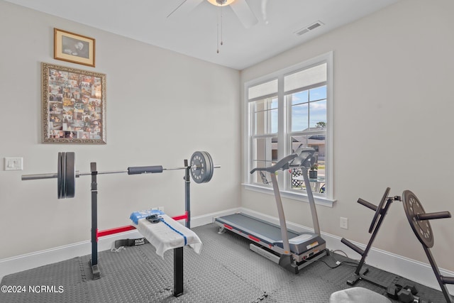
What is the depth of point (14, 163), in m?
2.346
